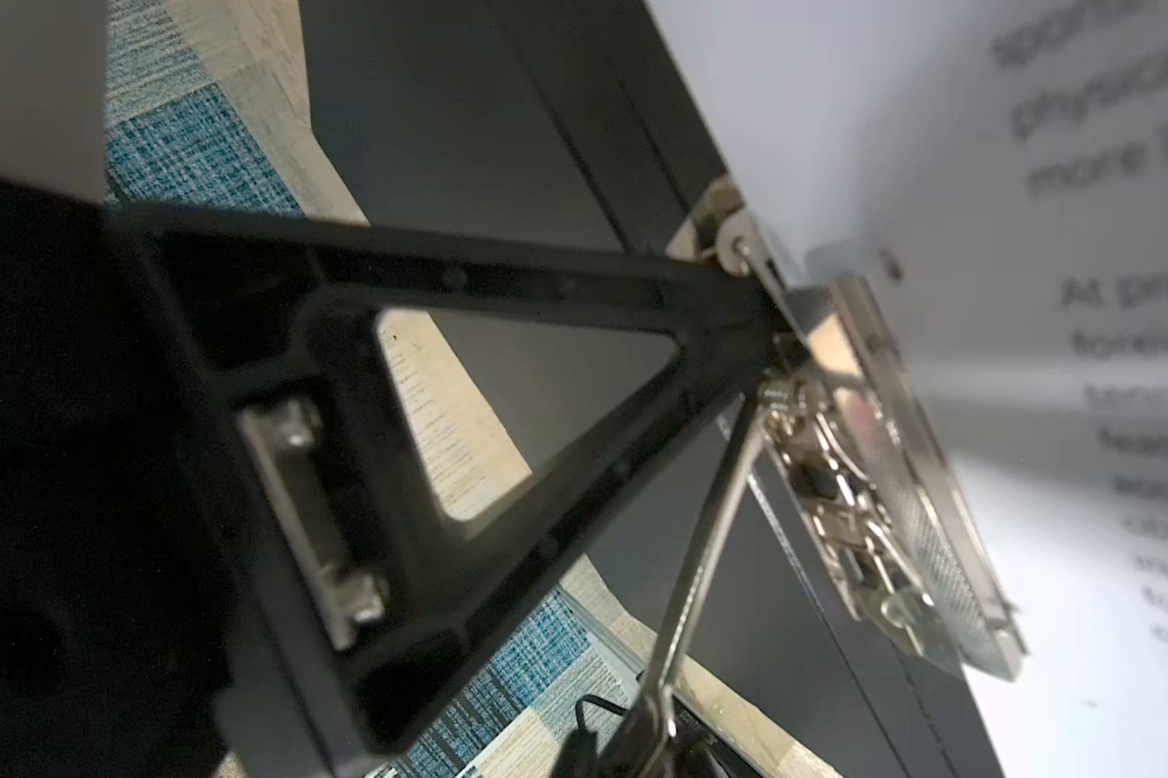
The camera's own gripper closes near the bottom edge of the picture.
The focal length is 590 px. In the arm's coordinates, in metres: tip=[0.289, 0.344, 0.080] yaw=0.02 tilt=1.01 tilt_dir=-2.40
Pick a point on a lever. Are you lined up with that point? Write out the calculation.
Lever: at (701, 563)
Spot straight below the gripper: (851, 534)
Offset right in the image ≈ -0.013 m
Offset up in the image ≈ 0.010 m (measured in the arm's xy plane; from this camera angle, the point appears below the landing spot)
Image right, in the arm's axes = (cos(yaw), sin(yaw)) = (cos(0.02), sin(0.02)) = (1.000, 0.020)
Image up, in the arm's axes = (-sin(yaw), cos(yaw)) = (-0.020, 1.000)
Move = offset right · image right + offset up · image up = -0.013 · (1.000, 0.020) + 0.010 · (-0.020, 1.000) = (-0.013, 0.010) m
Target = tip + move = (0.289, 0.344) + (-0.013, 0.010) = (0.276, 0.354) m
Distance to move = √((-0.013)² + 0.010²) = 0.016 m
Lined up (within 0.02 m)? 0.016 < 0.02, so yes
